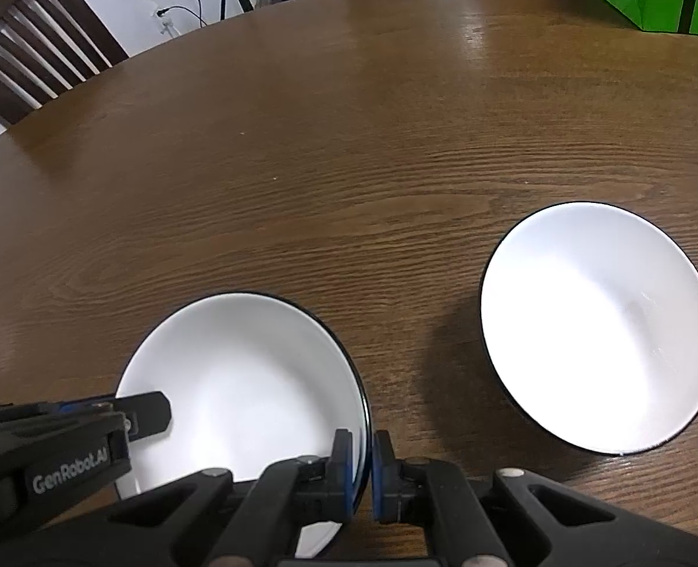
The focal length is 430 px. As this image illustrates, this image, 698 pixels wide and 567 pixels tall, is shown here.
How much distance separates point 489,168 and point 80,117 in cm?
47.0

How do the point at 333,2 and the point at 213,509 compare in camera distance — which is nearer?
the point at 213,509

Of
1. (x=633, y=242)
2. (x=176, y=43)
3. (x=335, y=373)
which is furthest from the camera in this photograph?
(x=176, y=43)

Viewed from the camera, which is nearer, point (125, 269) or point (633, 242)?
point (633, 242)

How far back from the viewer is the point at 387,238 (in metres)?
0.260

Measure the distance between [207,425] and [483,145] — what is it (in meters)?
0.244

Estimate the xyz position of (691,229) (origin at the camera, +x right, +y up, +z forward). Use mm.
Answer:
(229, 45, 223)

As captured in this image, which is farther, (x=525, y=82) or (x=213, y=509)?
(x=525, y=82)

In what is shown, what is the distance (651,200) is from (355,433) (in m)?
0.251

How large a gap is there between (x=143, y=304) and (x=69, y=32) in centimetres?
88.6

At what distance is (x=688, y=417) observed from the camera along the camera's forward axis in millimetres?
128

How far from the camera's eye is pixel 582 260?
19.1 centimetres

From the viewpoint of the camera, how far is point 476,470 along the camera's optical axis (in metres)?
0.193

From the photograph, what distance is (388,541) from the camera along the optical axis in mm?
186

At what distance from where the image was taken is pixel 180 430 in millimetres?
165

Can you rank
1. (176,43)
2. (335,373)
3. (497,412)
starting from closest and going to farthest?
1. (335,373)
2. (497,412)
3. (176,43)

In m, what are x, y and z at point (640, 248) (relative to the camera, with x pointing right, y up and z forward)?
(0.141, 0.022, 0.175)

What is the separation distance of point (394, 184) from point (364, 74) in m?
0.129

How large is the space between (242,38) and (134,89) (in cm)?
13.6

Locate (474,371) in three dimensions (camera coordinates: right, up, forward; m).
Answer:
(0.066, -0.045, 0.215)

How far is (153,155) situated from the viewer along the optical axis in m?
0.350

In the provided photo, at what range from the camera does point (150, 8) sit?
1.112 meters

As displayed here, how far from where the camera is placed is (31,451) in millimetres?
77
